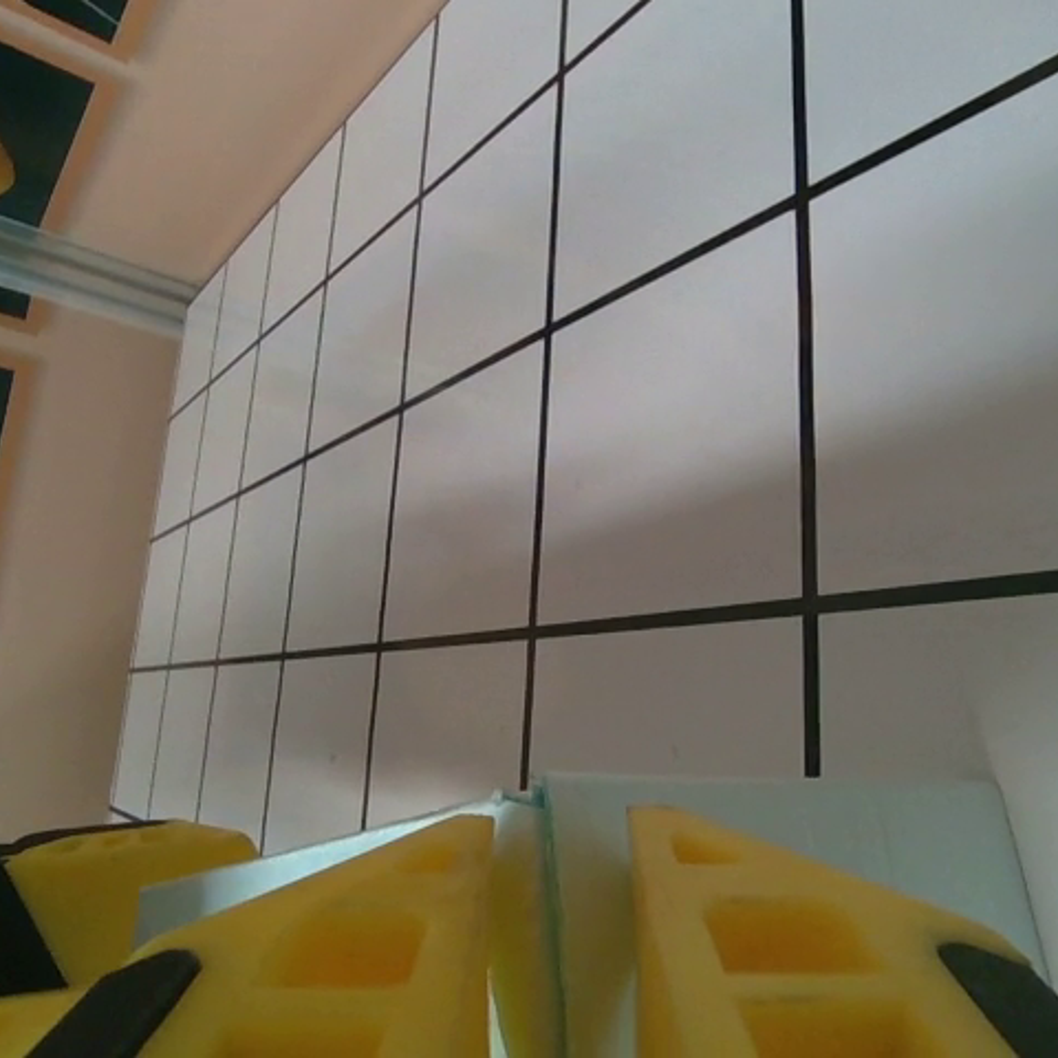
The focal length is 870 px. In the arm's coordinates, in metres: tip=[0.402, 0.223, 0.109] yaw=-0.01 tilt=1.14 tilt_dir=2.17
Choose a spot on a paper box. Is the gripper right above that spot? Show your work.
Paper box: at (909, 834)
Spot straight below the gripper: (869, 861)
Offset right in the picture ≈ 0.004 m
Offset up in the picture ≈ 0.003 m
Picture right, in the arm's axes = (cos(yaw), sin(yaw)) = (cos(-0.01), sin(-0.01)) = (1.000, -0.010)
Picture up, in the arm's axes = (-sin(yaw), cos(yaw)) = (0.010, 1.000)
Move = offset right × picture right + offset up × picture up = 0.004 × (1.000, -0.010) + 0.003 × (0.010, 1.000) = (0.004, 0.003) m
Goal = tip + move = (0.402, 0.223) + (0.004, 0.003) = (0.406, 0.226) m
Length of the move = √(0.004² + 0.003²) = 0.005 m
Lined up (within 0.02 m)? 0.005 < 0.02, so yes
